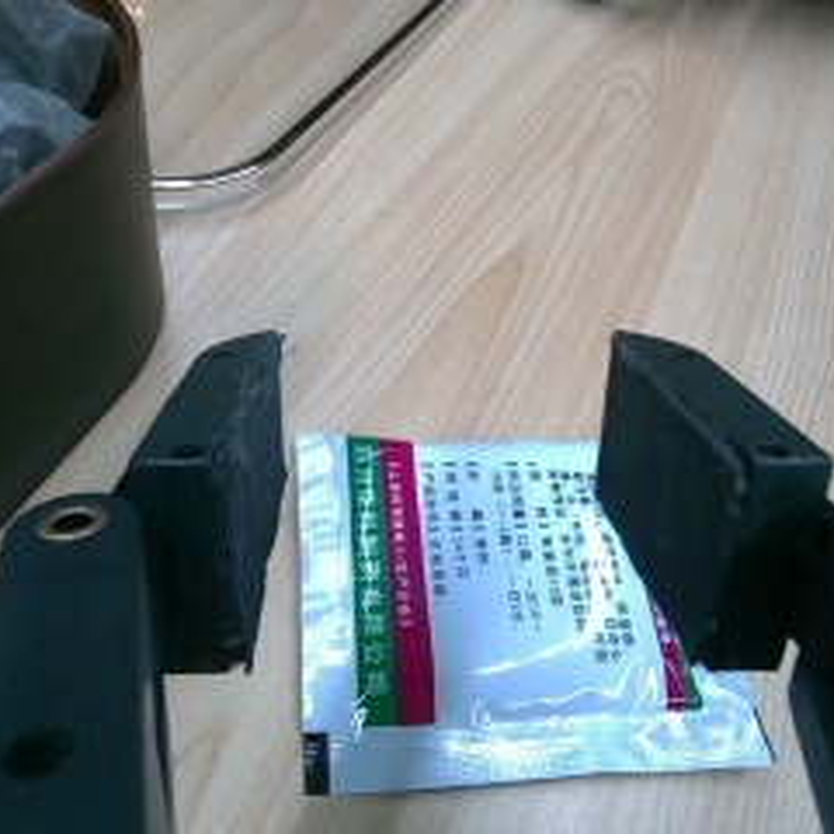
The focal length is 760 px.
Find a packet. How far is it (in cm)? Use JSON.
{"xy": [498, 668], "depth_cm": 14.1}
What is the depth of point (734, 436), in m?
0.08
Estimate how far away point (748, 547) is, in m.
0.08
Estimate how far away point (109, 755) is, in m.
0.05
